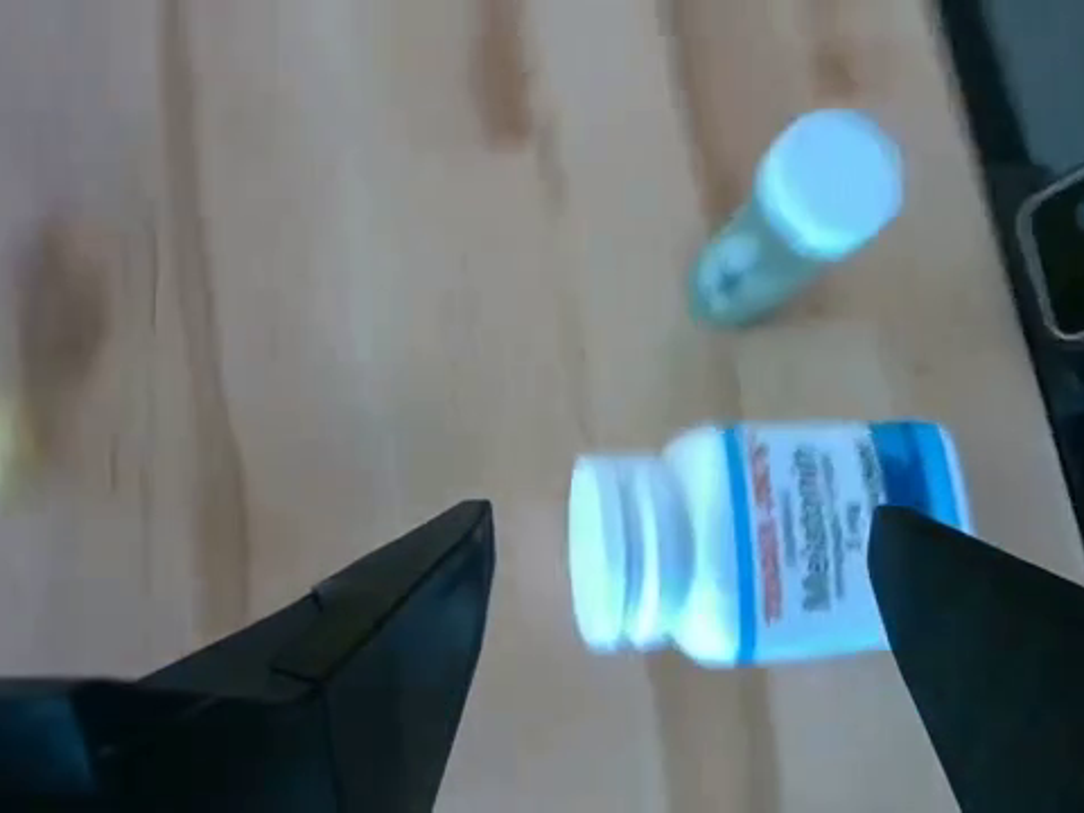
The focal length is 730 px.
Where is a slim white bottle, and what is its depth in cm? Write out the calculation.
Location: (674, 595)
Opposite edges: (770, 425), (770, 662)
Apparent size = 662 - 425 = 237 px
Physical size: about 4.6 cm
Distance from the camera = focal length * physical size / apparent size = 730 * 4.6 / 237 = 14.2 cm
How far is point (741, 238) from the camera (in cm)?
16.2
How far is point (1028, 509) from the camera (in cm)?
20.8
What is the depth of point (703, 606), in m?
0.138
